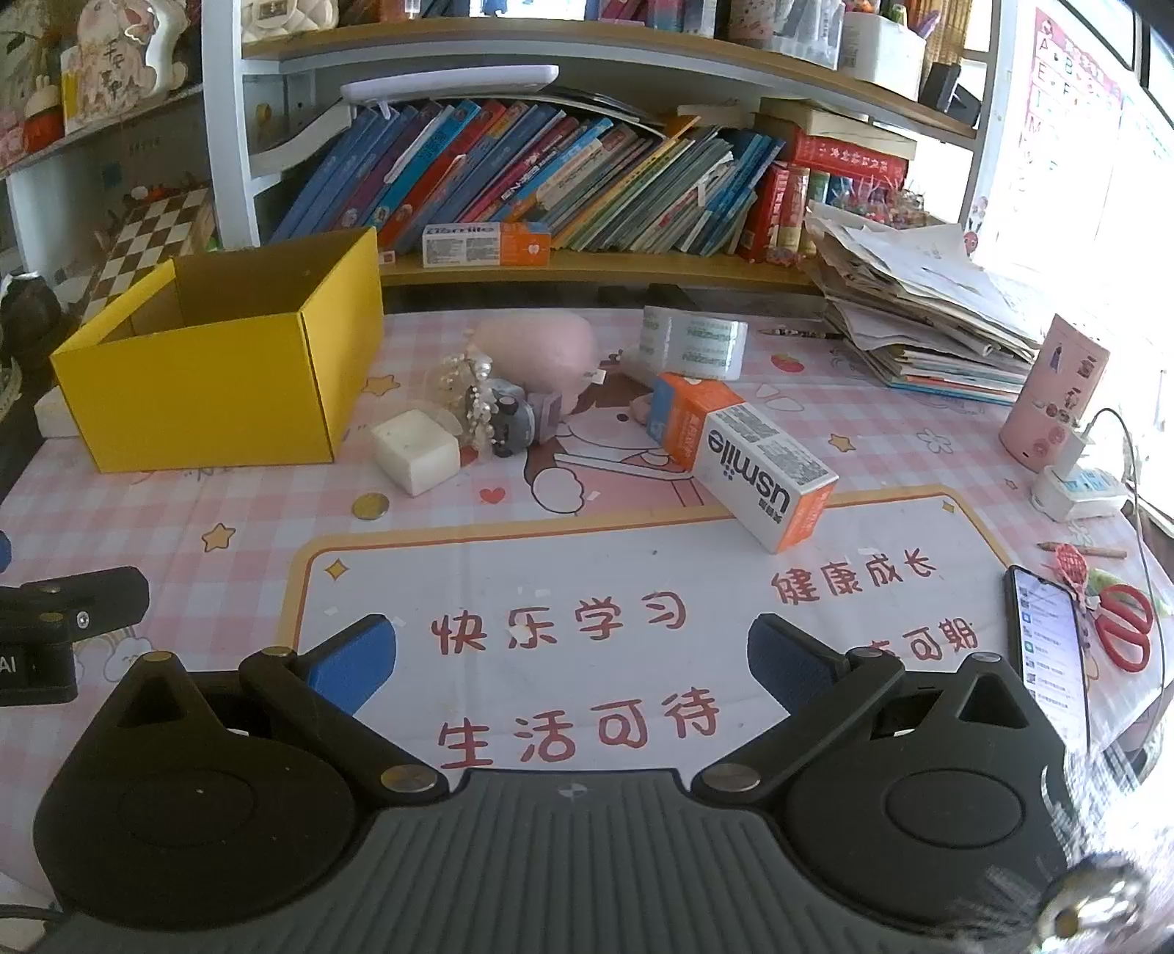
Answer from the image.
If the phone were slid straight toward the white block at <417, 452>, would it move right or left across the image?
left
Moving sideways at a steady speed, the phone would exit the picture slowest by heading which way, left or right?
left
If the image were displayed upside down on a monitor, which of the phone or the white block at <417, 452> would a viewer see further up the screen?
the phone
